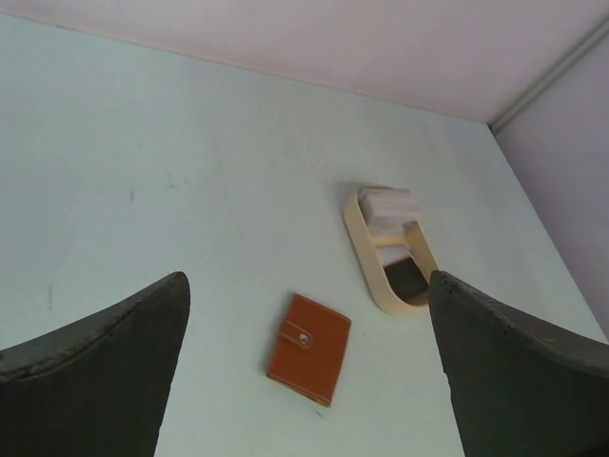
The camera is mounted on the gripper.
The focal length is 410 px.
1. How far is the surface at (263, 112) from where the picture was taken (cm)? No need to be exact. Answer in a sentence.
Looking through the camera, the surface at (263, 112) is about 63 centimetres away.
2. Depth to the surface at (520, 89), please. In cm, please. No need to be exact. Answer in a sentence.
Along the camera's viewing axis, the surface at (520, 89) is 91 centimetres out.
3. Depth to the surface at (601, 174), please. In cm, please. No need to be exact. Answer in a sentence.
From the viewpoint of this photo, the surface at (601, 174) is 79 centimetres away.
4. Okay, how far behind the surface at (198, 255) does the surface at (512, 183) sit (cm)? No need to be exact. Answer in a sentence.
The depth gap between the surface at (198, 255) and the farther surface at (512, 183) is 40 centimetres.
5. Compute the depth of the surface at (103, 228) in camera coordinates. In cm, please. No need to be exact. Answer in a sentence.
The surface at (103, 228) sits 43 centimetres from the camera.
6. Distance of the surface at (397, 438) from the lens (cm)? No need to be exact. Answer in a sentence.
In this image, the depth of the surface at (397, 438) is roughly 45 centimetres.
